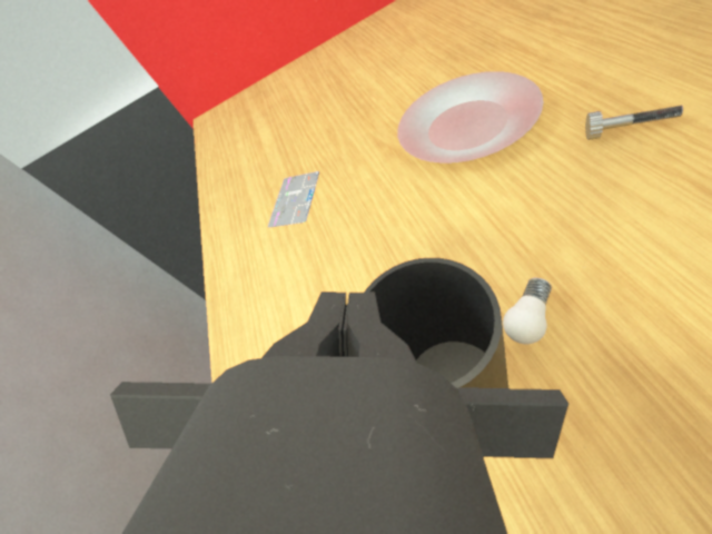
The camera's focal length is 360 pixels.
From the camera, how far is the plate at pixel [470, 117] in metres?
The scene depth at the plate at pixel [470, 117] is 0.415 metres.
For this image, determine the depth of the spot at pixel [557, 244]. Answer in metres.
The camera is separated from the spot at pixel [557, 244] by 0.294 metres.
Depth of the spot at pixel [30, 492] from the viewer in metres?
The depth of the spot at pixel [30, 492] is 0.454 metres.
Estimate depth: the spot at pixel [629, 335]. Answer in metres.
From the viewpoint of this photo, the spot at pixel [629, 335] is 0.240 metres away.
